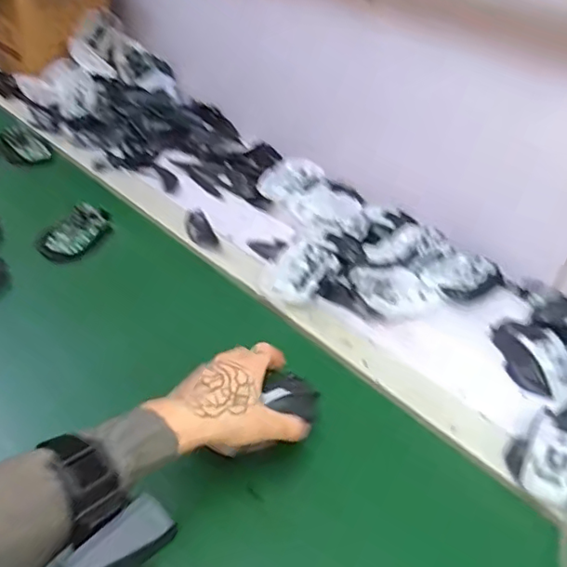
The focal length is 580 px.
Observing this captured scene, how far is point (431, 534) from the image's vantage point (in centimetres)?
66.1

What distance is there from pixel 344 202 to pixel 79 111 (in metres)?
0.55

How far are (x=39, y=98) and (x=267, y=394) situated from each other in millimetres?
842

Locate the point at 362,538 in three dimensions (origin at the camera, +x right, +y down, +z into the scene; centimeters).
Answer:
(9.2, 29.6, 67.1)

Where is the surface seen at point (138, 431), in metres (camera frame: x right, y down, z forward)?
(-0.102, 0.105, 0.409)

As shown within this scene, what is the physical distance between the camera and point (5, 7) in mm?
1063

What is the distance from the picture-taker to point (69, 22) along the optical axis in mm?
1124

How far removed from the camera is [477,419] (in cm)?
58.5

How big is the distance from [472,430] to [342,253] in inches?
11.24

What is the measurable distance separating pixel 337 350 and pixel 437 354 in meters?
0.12

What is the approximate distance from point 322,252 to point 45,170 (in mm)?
478

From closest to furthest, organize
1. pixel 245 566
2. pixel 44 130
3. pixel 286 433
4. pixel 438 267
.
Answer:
pixel 286 433, pixel 245 566, pixel 438 267, pixel 44 130

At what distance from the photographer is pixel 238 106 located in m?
1.11

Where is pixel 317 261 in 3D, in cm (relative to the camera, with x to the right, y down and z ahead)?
(4.3, -2.8, 73.8)

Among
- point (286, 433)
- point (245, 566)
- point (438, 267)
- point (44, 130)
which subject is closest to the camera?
point (286, 433)

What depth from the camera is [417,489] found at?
67.6cm

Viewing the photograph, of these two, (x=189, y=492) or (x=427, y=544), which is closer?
(x=189, y=492)

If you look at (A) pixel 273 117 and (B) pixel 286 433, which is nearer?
(B) pixel 286 433

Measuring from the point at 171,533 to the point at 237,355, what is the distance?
0.565 ft

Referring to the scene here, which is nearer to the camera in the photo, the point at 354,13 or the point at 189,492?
the point at 189,492

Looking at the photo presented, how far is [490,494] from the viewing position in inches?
25.83

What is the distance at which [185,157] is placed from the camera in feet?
3.22

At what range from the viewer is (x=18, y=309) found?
2.238 feet
